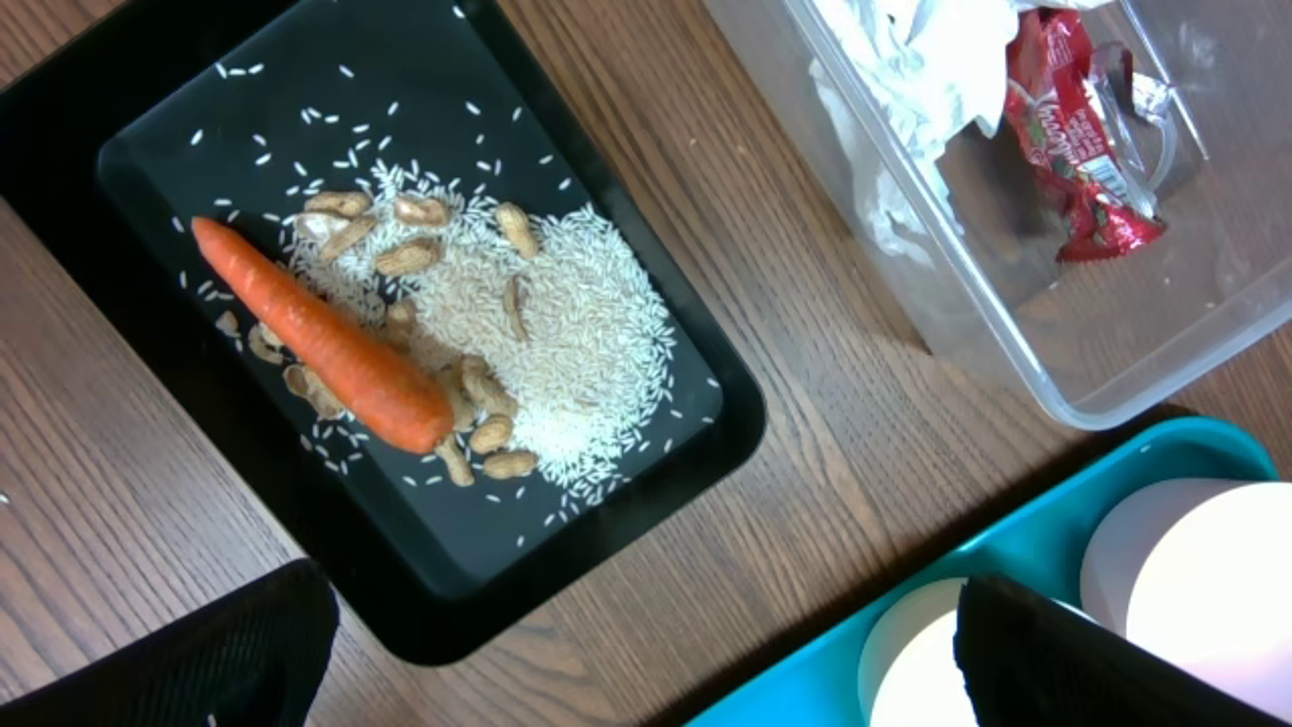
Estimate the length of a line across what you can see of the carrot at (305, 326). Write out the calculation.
Real span ~ 13.0 cm
Edges: (197, 237), (441, 437)
Apparent span = sqrt((441 - 197)**2 + (437 - 237)**2) = 315 px
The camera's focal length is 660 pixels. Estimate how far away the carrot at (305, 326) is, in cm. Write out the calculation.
Depth = focal length * real span / apparent span = 660 * 13.0 / 315 = 27.2 cm
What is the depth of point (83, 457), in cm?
29.1
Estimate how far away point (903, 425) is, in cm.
31.4
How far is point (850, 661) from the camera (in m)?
0.325
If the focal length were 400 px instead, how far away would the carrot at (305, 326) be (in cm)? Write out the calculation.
Depth = focal length * real span / apparent span = 400 * 13.0 / 315 = 16.5 cm
